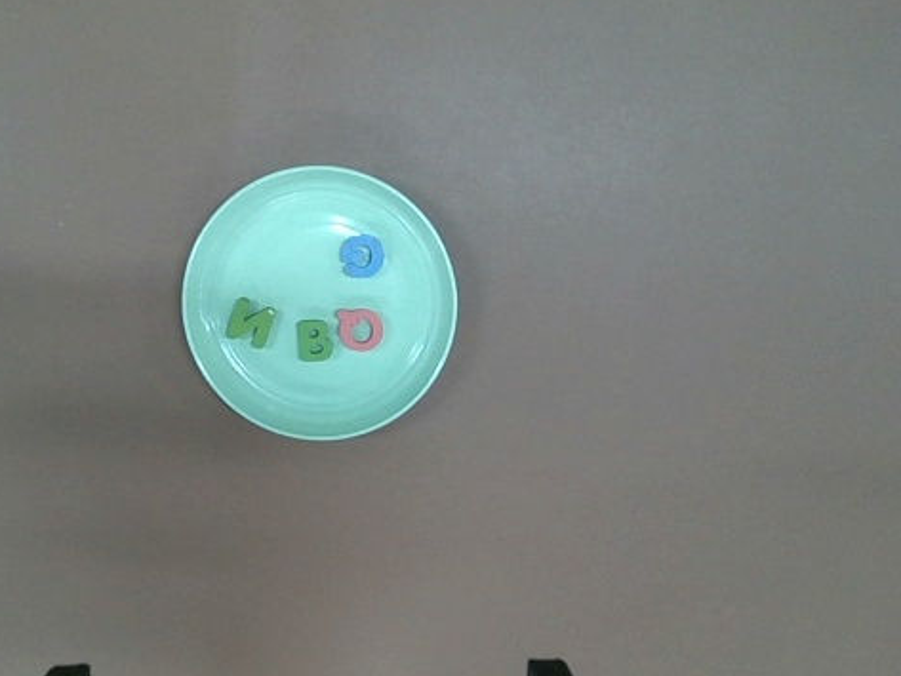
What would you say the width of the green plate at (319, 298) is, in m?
0.197 meters

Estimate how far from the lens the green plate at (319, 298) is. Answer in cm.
55.0 centimeters

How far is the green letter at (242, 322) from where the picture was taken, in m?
0.551 meters

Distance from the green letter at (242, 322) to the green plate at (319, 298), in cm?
6.0 centimeters

